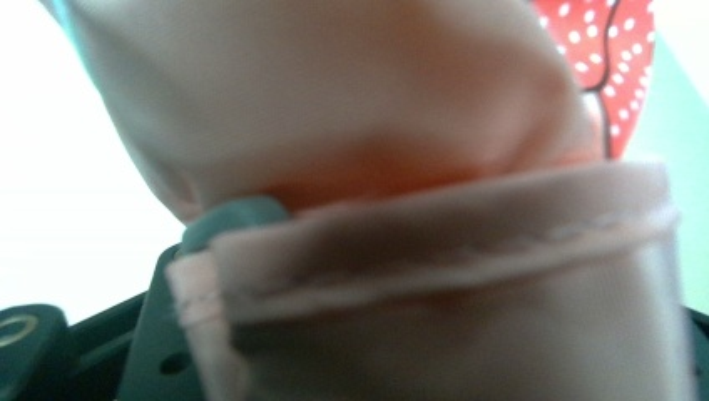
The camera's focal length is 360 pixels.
the surface at (141, 269) range from camera ... 20 cm
the surface at (34, 276) depth ... 20 cm
the surface at (644, 132) depth from viewpoint ... 26 cm
spatial distance the surface at (104, 161) to the surface at (644, 132) ... 36 cm
the surface at (119, 167) distance to camera ... 22 cm
straight-line distance the surface at (4, 291) to the surface at (141, 269) ... 7 cm
range the surface at (34, 276) to the surface at (119, 167) ... 7 cm
